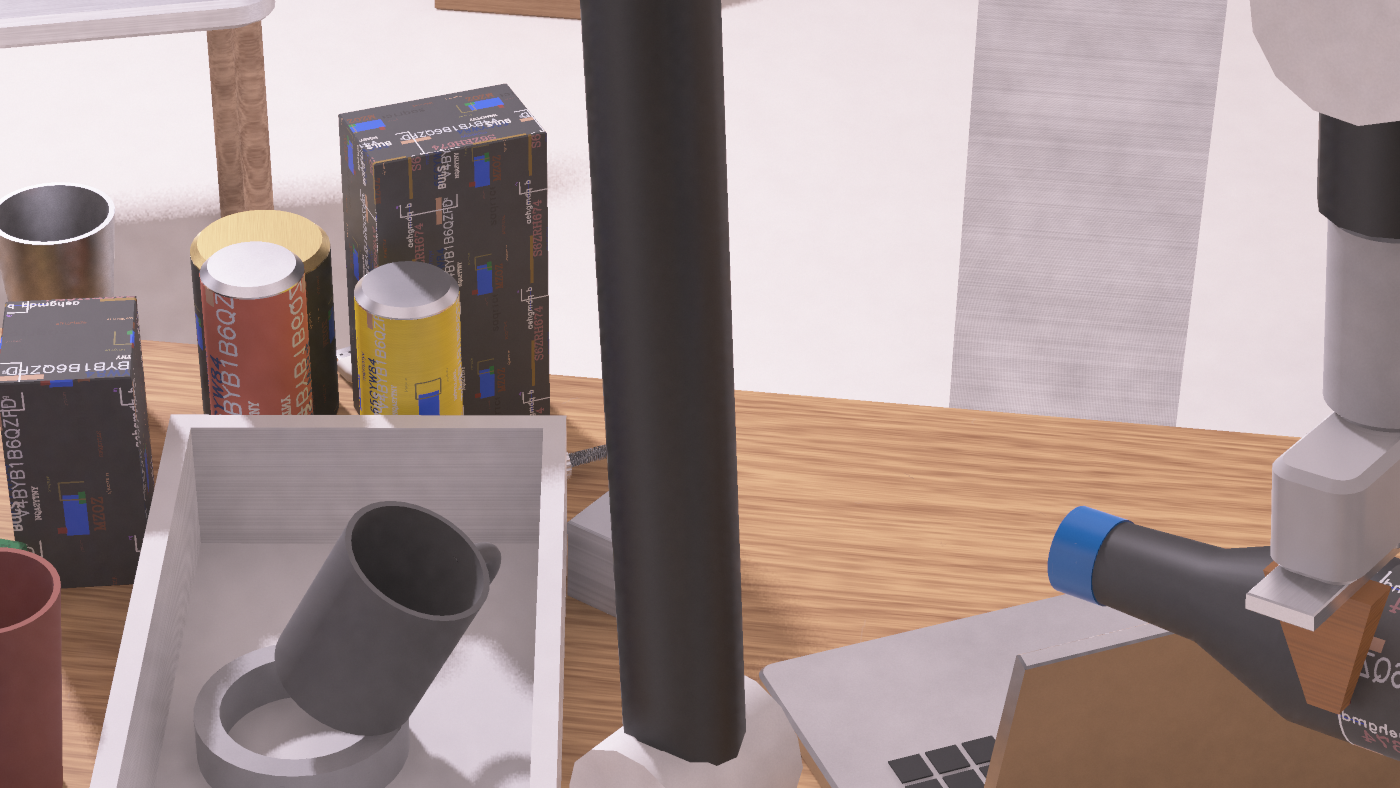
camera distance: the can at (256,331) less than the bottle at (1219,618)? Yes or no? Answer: no
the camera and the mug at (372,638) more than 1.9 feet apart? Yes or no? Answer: yes
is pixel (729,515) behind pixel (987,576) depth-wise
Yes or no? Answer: no
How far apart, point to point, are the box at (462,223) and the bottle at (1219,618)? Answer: roughly 2.3 feet
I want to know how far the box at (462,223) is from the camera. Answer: roughly 5.3 feet
